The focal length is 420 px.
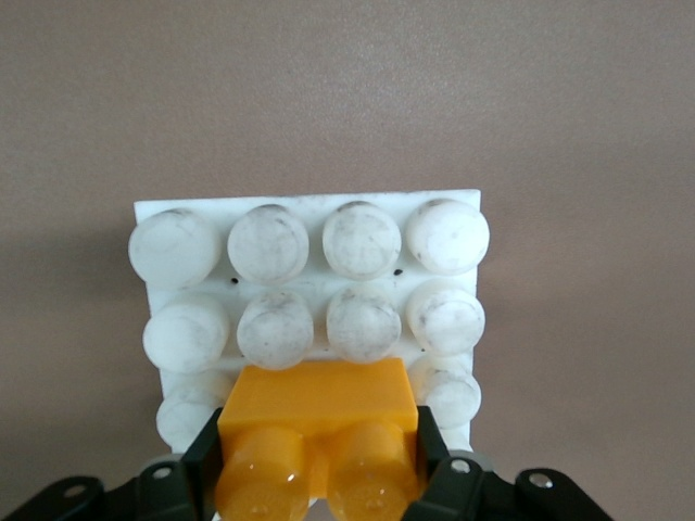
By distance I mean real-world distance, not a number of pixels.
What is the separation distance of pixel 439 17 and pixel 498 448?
0.185m

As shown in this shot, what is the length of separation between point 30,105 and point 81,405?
0.379 feet

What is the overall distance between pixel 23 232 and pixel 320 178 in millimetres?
111

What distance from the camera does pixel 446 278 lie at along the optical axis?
160 millimetres

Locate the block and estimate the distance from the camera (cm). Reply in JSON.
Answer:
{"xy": [317, 440], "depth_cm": 13.0}

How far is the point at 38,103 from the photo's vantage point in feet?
0.470

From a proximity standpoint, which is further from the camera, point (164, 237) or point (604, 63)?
point (604, 63)

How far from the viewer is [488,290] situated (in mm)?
177

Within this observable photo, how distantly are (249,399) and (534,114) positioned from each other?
149mm

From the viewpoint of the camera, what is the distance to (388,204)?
15.5 cm

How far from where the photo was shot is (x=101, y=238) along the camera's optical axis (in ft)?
0.512

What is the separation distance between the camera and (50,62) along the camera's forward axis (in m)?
0.141

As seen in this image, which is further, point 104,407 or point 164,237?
point 104,407

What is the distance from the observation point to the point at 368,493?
0.378 feet

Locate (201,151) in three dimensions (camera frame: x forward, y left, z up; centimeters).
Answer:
(15.3, 5.4, 4.1)

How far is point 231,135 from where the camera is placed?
0.500 ft

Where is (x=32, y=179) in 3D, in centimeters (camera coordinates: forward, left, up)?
(14.9, 11.4, 3.1)

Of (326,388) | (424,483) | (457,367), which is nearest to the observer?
(424,483)
